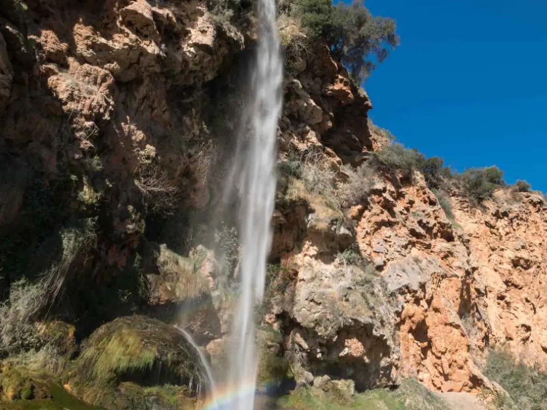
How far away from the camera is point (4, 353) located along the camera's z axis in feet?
33.5

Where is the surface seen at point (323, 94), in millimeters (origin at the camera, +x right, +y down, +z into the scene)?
(2475, -5322, 23656)

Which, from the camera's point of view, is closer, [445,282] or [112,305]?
[112,305]

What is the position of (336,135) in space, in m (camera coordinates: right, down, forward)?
(3.27, -3.54, 24.83)

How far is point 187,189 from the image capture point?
17170 mm

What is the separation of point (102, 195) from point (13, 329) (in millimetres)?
4007

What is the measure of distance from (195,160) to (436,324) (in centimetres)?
1250

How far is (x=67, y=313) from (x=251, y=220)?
8.14m

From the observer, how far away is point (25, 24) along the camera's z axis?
12.0m

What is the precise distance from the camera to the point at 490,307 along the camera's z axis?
2625 centimetres

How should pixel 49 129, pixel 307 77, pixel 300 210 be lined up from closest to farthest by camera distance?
1. pixel 49 129
2. pixel 300 210
3. pixel 307 77

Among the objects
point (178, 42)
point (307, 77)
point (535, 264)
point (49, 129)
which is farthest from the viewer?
point (535, 264)

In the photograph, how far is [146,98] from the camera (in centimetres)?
1522

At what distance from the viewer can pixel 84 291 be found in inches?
514

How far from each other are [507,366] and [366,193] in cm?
1125

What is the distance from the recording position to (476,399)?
19.4m

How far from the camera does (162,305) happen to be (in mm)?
14907

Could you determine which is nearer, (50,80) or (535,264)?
(50,80)

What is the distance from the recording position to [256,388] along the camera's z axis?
591 inches

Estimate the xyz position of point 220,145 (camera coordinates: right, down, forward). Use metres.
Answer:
(-1.86, -2.20, 18.73)

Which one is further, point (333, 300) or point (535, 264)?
point (535, 264)

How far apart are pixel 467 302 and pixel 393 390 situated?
26.4 ft

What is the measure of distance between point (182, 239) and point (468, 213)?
19.4 metres
